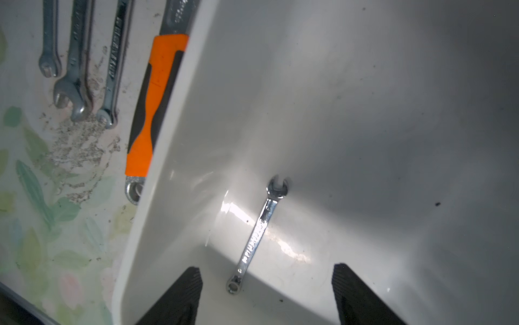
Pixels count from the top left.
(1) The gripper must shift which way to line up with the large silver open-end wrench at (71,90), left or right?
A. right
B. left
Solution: B
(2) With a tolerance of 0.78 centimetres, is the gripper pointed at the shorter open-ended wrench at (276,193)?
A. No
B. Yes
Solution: A
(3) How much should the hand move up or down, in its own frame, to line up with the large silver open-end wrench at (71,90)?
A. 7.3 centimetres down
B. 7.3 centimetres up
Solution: B
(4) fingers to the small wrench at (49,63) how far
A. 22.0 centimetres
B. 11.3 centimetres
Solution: A
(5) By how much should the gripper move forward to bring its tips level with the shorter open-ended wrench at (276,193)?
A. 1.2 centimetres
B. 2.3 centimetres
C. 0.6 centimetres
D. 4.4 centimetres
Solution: D
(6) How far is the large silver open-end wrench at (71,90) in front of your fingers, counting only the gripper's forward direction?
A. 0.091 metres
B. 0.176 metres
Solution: A
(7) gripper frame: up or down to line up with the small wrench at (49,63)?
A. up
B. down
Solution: A
